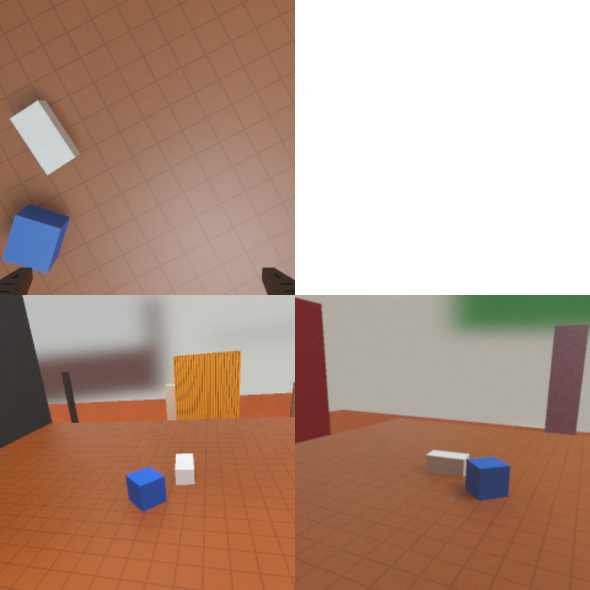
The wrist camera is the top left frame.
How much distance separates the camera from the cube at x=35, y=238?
436 mm

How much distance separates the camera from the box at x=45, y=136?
441 mm

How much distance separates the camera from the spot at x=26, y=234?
436 mm

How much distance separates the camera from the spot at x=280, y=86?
464 mm

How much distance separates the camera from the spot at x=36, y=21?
463 mm

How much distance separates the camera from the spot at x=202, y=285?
486 mm

